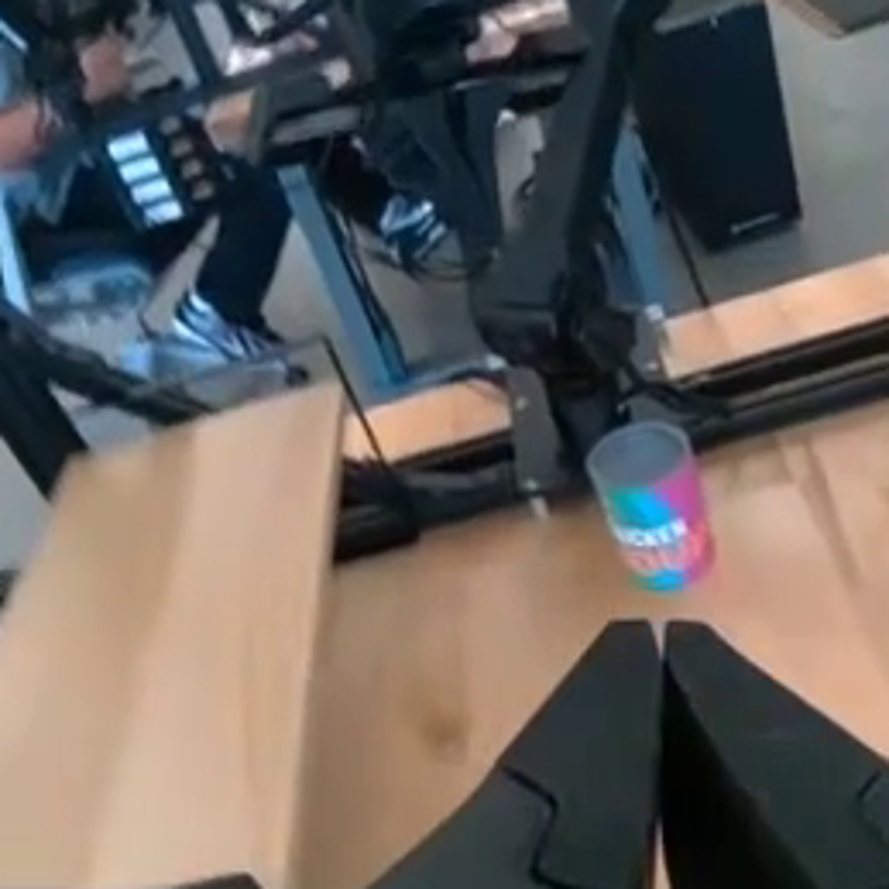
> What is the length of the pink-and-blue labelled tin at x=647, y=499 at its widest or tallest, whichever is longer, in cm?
10.6 cm.
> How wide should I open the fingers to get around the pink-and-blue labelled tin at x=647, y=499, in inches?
2.4 in.
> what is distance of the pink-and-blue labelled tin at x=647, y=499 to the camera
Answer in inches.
26.6 in.
